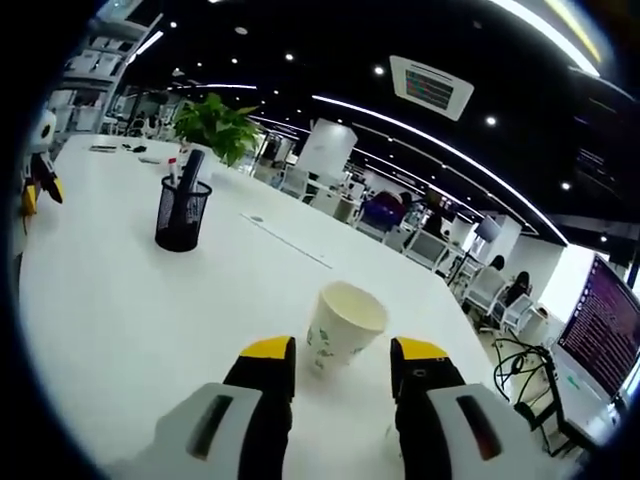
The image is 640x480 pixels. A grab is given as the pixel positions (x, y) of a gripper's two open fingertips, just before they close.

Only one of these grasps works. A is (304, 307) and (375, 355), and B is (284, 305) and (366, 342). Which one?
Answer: A

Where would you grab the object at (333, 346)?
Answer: [[307, 302], [381, 346]]

